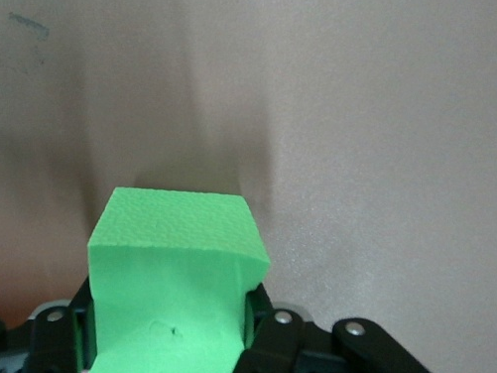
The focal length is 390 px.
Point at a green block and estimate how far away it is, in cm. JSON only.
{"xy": [178, 258], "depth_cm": 12.6}
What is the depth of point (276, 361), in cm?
8.9
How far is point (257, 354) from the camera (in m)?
0.09
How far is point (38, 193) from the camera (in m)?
0.19
